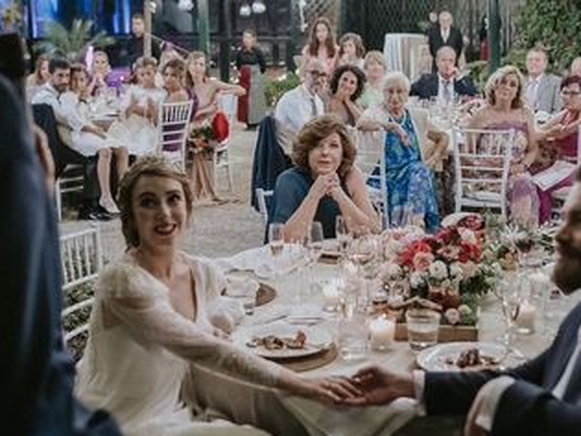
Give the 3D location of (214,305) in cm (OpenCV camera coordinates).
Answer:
(-22, 25, 285)

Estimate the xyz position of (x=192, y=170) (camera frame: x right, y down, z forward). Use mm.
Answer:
(-894, -433, 8967)

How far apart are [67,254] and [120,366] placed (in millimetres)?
1454

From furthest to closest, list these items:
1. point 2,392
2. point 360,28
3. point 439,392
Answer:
1. point 360,28
2. point 439,392
3. point 2,392

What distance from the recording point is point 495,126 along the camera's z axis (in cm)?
642

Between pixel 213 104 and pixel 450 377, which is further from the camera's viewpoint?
pixel 213 104

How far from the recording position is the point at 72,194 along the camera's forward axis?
8771 mm

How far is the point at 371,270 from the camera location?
3.12m

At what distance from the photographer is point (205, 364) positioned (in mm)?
2477

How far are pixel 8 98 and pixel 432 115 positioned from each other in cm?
697

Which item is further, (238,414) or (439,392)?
(238,414)

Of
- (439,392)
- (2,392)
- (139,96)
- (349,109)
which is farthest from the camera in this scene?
(139,96)

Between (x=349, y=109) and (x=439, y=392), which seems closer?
(x=439, y=392)

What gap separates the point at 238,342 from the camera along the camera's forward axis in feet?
8.85

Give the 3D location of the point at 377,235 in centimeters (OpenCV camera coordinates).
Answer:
(32, 6, 364)

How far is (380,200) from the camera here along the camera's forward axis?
6294mm

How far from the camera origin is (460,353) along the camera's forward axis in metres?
2.56

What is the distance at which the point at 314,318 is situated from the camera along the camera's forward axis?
2950 mm

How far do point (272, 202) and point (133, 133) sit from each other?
4072 mm

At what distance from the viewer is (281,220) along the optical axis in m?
4.22

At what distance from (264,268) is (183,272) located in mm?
716

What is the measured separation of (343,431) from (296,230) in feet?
5.61

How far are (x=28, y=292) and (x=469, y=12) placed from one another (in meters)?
17.5
